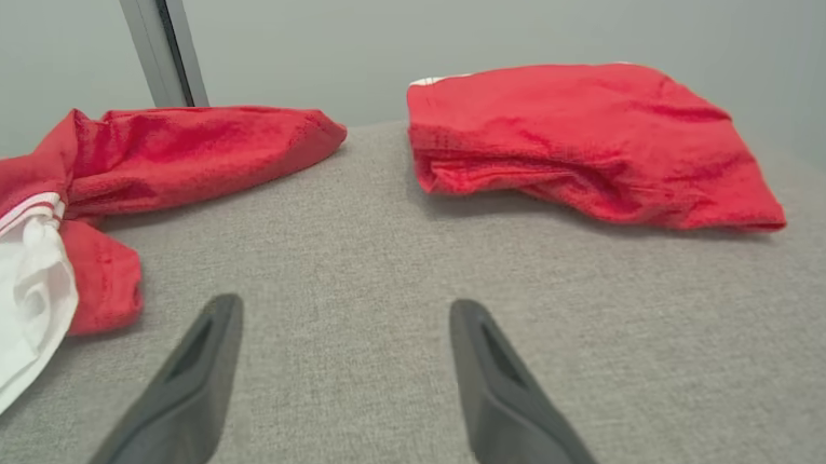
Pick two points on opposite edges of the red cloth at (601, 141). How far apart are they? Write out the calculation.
Real size ≈ 16.2 cm
Endpoints: (411, 123), (751, 156)
Size in the image = sqrt((751 - 411)^2 + (156 - 123)^2) = 342 px
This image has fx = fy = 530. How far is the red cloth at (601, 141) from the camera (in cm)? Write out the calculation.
Distance = focal length * real size / size in the image = 530 * 16.2 / 342 = 25.1 cm
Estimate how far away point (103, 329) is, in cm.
21.3
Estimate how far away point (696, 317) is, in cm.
20.2
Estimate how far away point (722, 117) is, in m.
0.276
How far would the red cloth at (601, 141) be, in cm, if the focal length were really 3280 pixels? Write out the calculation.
Distance = focal length * real size / size in the image = 3280 * 16.2 / 342 = 155.4 cm
